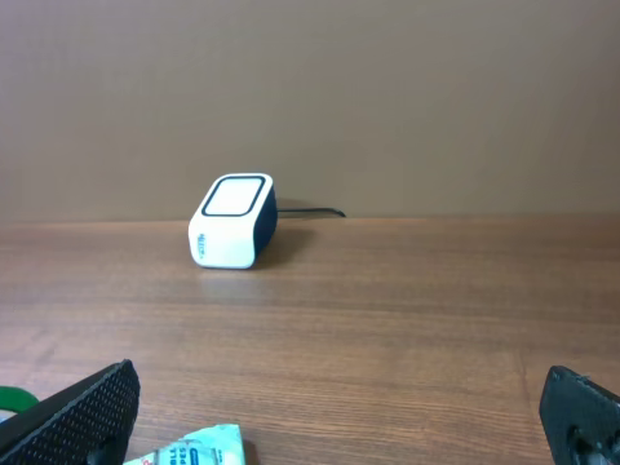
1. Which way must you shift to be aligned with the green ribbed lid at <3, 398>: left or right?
left
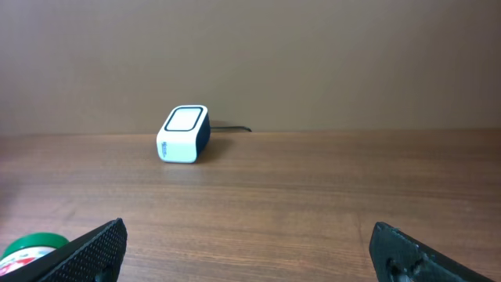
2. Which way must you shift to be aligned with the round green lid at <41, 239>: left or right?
left
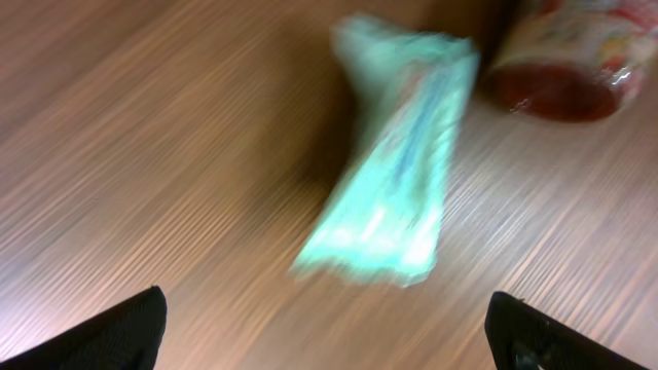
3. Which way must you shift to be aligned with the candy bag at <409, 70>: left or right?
right
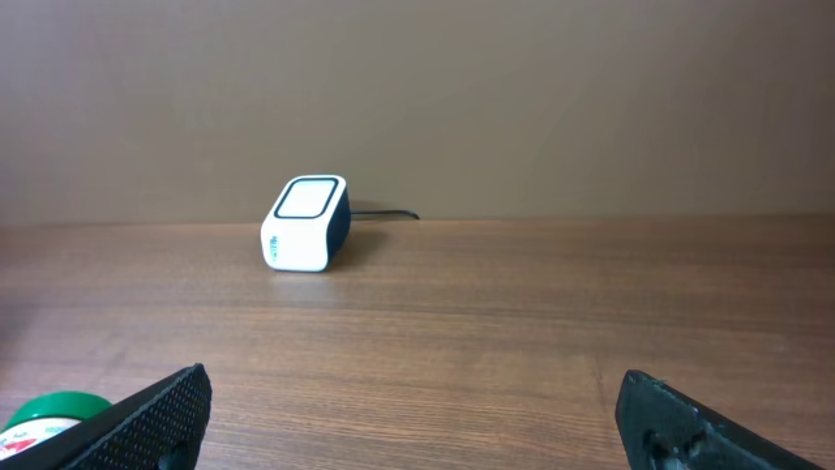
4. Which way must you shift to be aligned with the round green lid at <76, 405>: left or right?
left
